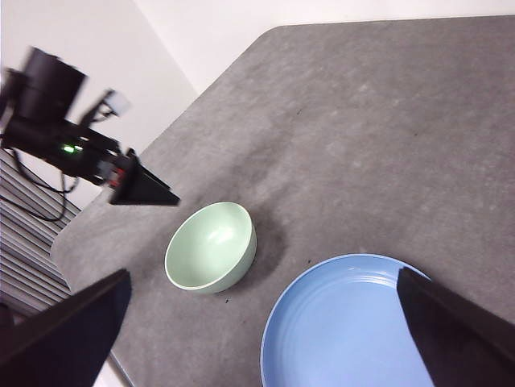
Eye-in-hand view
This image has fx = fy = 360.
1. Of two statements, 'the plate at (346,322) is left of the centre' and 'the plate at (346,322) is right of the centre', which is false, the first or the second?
The first
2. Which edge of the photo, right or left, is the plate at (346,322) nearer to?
Right
